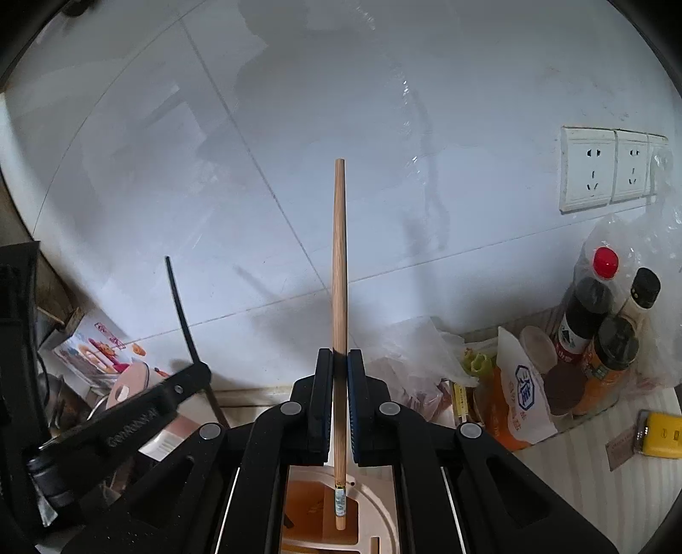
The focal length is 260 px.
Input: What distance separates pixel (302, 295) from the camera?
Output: Around 290 millimetres
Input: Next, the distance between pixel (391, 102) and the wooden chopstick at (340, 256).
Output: Around 131 millimetres
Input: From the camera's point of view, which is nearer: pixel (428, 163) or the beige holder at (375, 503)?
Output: The beige holder at (375, 503)
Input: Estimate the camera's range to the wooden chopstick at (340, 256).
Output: Around 127 millimetres
